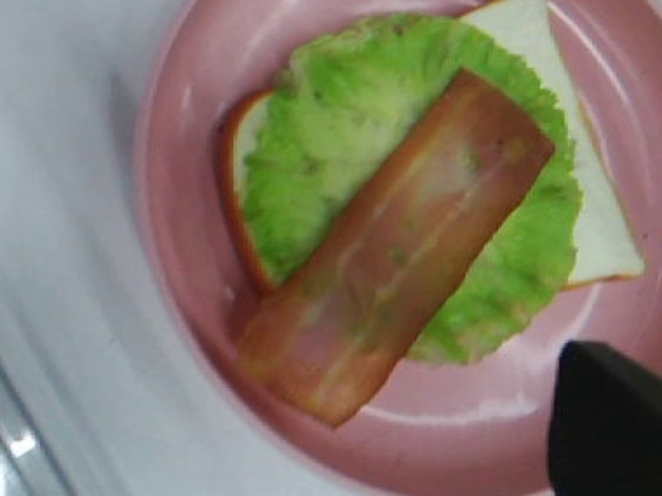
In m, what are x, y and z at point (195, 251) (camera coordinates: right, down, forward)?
(-0.044, 0.001, 0.278)

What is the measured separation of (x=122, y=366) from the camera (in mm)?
281

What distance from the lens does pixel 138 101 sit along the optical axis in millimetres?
288

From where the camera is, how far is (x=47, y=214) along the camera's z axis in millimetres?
277

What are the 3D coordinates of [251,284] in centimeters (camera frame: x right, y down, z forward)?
(-2.6, 1.2, 27.9)

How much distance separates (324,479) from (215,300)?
7.3 centimetres

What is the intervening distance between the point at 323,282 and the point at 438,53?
87 millimetres

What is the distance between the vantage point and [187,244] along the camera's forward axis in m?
0.28

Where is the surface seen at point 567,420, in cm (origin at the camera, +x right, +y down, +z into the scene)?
(3.1, 2.3, 12.0)

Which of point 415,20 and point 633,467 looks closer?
point 633,467

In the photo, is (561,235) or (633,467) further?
(561,235)

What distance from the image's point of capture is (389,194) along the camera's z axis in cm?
27.4

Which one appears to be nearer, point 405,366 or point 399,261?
point 399,261

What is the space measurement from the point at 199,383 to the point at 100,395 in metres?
0.03

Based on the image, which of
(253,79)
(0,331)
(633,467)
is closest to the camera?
(633,467)

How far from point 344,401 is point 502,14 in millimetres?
144

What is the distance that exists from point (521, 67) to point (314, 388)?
129 millimetres

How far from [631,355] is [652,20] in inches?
4.69

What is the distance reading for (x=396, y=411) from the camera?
30.1 cm

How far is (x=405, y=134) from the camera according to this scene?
11.21 inches

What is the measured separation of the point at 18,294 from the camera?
273 millimetres

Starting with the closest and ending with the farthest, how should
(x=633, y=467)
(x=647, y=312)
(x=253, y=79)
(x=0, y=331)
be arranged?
(x=633, y=467)
(x=0, y=331)
(x=253, y=79)
(x=647, y=312)

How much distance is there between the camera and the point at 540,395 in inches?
12.34
